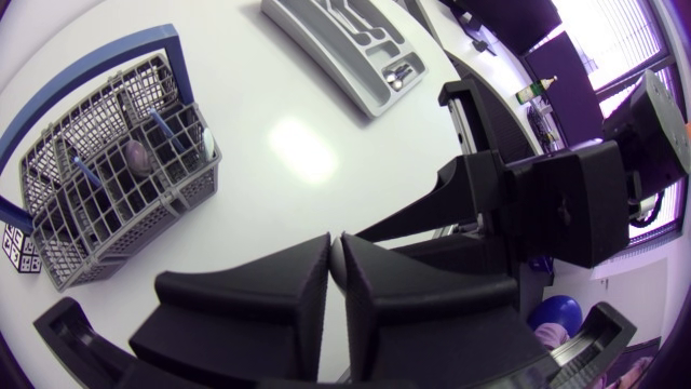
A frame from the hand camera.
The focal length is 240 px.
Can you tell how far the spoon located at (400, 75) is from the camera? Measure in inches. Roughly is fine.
Around 20 in.
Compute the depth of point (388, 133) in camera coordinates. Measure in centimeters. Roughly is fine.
Around 45 cm.
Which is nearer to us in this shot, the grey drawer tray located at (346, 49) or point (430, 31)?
The grey drawer tray located at (346, 49).
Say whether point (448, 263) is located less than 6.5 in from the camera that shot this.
Yep.
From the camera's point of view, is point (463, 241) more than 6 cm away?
Yep.
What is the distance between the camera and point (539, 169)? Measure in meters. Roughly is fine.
Around 0.09 m.
